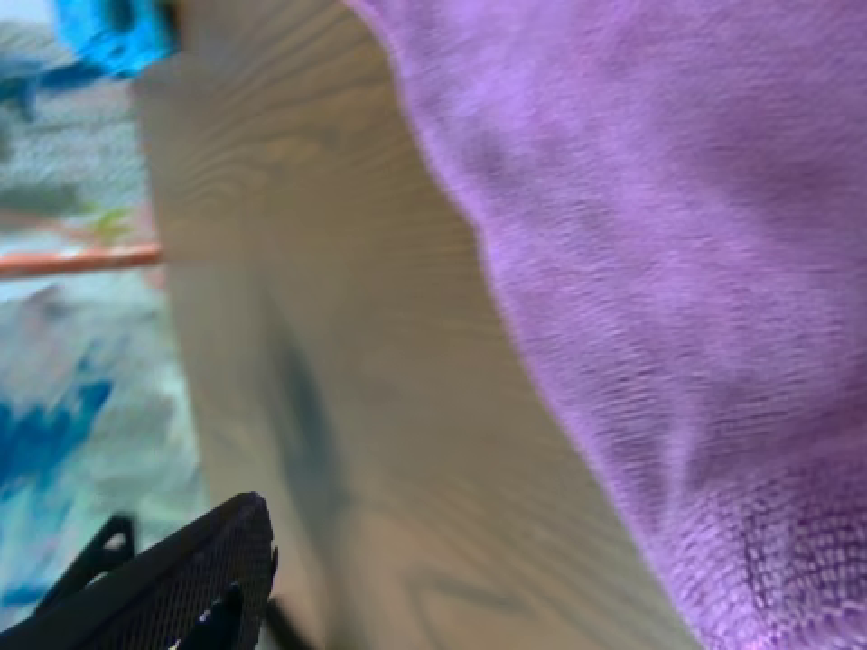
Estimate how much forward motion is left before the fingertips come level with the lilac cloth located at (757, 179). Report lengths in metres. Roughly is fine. 0.04
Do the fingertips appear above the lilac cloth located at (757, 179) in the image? no
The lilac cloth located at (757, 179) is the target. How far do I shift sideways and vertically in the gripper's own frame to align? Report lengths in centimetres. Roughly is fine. right 5, up 5
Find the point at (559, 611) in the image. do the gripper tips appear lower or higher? higher
